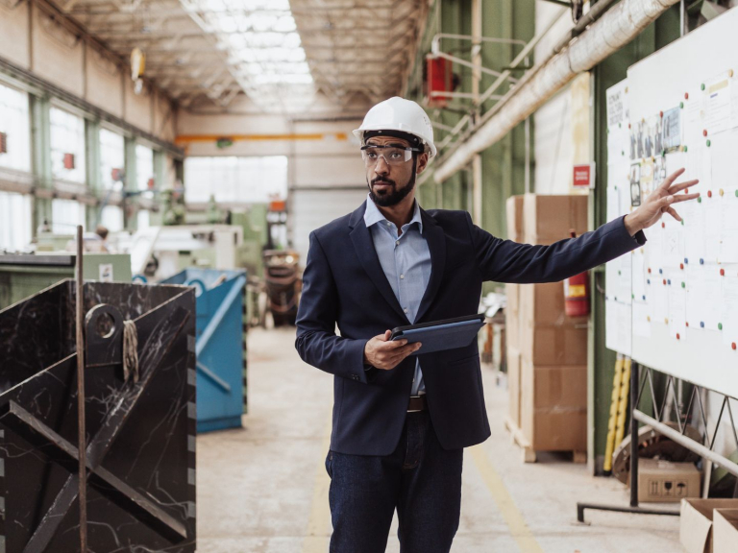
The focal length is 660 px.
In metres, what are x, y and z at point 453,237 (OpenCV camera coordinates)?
(0.27, -0.12, 2.12)

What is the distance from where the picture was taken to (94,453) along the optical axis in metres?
2.60

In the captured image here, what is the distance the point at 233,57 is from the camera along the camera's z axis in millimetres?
17141

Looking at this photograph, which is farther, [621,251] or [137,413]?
[137,413]

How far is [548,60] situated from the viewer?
5.07 m

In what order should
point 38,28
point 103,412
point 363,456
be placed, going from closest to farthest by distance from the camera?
point 363,456 → point 103,412 → point 38,28

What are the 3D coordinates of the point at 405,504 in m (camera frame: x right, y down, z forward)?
(0.11, 0.70, 2.02)

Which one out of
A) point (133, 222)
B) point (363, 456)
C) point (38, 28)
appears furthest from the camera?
point (133, 222)

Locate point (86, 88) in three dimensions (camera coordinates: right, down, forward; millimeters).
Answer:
(-6991, -4641, 16312)

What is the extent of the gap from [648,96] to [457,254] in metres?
2.01

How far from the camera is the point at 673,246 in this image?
10.5 ft

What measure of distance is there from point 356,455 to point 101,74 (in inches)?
704

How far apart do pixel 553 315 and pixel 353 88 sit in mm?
18239

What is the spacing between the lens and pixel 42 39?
551 inches

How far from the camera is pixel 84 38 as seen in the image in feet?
52.7

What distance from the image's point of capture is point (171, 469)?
114 inches

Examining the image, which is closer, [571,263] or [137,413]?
[571,263]

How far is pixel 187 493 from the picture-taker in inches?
116

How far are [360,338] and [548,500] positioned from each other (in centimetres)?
283

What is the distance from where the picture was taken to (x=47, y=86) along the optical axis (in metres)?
13.9

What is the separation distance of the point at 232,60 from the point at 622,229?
16979mm

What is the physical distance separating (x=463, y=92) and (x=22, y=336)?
8831mm
